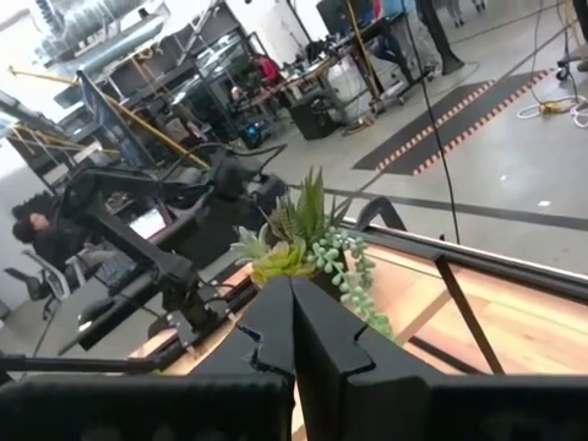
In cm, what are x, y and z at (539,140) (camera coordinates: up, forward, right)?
(49.6, 261.9, 150.7)

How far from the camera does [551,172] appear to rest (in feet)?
7.477

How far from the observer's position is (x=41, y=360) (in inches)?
28.22

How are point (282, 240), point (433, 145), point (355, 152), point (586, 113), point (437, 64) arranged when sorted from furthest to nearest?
1. point (437, 64)
2. point (355, 152)
3. point (433, 145)
4. point (586, 113)
5. point (282, 240)

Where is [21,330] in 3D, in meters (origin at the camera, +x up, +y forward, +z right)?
(-1.345, 4.561, -3.339)

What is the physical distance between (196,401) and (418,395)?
0.91 inches

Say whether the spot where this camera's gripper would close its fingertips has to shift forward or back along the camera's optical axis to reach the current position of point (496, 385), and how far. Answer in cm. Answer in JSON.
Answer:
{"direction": "back", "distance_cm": 7.2}

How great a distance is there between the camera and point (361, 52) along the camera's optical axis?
5.027 m

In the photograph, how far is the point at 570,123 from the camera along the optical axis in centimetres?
260.9

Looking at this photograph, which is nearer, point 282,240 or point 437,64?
point 282,240

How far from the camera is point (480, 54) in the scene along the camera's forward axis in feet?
15.756

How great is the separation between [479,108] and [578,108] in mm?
941

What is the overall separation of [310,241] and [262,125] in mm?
5780

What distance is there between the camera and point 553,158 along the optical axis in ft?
7.785

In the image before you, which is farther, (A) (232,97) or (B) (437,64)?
(A) (232,97)

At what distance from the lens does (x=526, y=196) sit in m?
2.213

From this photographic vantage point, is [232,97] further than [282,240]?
Yes

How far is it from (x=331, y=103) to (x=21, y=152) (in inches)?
156.46

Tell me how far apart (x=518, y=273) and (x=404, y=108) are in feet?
15.206

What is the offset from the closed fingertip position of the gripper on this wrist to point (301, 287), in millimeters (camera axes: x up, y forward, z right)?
(3, -12, 2)

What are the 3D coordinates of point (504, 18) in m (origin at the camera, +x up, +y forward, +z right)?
(2.510, 5.243, 2.596)

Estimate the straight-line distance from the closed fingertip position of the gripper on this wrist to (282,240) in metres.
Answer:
0.328

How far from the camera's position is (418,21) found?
4870mm

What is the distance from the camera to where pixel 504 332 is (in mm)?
482

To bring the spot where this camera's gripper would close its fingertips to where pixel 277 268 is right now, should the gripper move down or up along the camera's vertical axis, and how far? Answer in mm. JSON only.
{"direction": "down", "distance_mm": 29}

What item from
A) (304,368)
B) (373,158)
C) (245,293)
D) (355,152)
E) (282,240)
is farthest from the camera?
(355,152)

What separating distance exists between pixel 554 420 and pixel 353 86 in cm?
560.3
